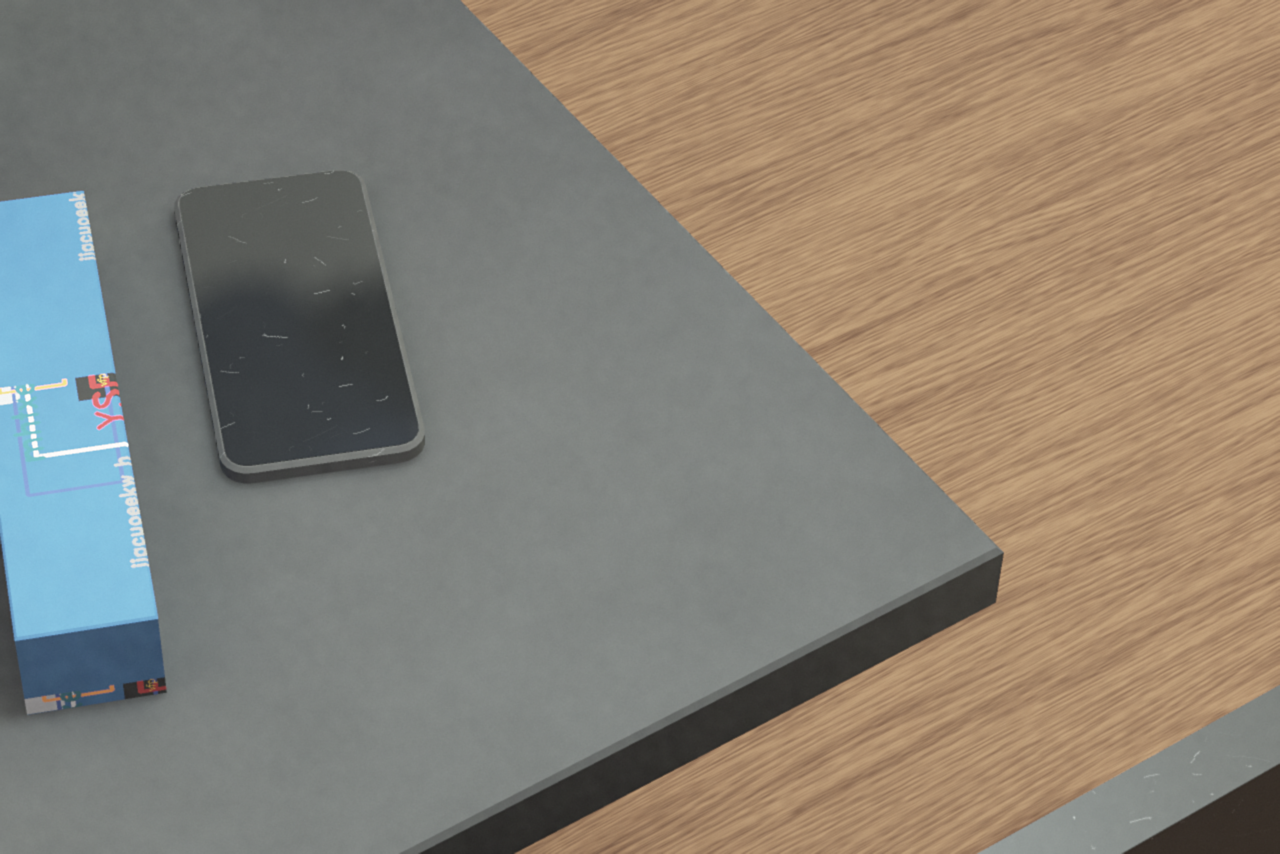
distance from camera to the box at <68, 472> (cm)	108.4
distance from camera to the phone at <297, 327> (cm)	117.6
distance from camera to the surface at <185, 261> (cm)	119.9
